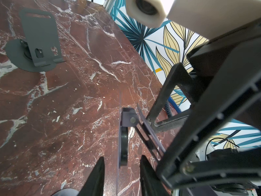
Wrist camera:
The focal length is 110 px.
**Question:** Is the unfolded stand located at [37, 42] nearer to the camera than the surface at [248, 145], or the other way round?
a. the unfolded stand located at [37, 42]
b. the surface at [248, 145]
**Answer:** a

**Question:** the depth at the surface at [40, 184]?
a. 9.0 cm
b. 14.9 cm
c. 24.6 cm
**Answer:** b

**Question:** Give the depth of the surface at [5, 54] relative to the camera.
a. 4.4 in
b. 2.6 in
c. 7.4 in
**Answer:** c

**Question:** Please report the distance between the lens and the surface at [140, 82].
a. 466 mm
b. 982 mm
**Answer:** a

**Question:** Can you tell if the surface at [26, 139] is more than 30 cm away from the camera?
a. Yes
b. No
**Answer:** b

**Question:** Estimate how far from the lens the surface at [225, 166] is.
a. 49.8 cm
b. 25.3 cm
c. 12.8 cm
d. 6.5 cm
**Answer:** d

